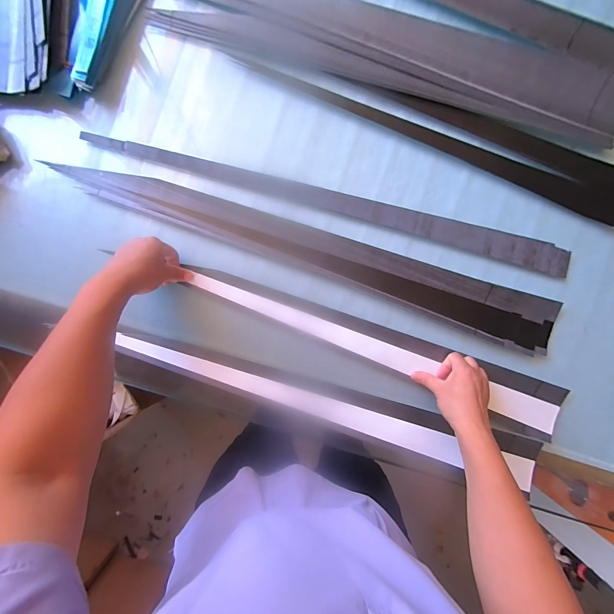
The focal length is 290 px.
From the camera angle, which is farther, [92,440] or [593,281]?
[593,281]

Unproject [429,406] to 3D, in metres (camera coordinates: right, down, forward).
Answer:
(0.194, 0.158, 0.456)

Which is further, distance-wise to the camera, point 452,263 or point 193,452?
point 193,452

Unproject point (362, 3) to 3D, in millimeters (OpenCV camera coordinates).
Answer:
(95, -520, 492)

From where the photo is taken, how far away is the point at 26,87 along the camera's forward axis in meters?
0.472

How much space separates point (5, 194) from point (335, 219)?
562 millimetres

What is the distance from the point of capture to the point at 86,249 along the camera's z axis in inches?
18.99

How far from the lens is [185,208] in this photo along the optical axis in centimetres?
48.6

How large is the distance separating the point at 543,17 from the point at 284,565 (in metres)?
0.892

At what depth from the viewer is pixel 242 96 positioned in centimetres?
50.4

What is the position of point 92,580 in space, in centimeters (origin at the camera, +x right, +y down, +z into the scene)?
(-87.1, 111.0, 116.6)

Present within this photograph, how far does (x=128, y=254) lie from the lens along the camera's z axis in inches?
15.28

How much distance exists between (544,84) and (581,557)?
1027 mm

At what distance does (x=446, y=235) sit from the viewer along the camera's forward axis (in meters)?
0.498

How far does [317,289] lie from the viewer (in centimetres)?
49.3

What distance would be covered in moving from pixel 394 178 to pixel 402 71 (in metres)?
0.186

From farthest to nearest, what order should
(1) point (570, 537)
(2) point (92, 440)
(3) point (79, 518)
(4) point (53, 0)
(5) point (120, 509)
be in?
(5) point (120, 509), (1) point (570, 537), (4) point (53, 0), (2) point (92, 440), (3) point (79, 518)

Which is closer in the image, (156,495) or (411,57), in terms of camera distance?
(411,57)

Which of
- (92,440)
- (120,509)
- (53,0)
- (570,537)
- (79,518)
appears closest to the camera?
(79,518)

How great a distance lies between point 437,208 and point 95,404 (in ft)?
1.846

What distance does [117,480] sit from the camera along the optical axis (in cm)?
126.5

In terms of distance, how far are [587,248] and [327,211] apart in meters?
0.459

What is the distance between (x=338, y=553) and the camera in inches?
10.39
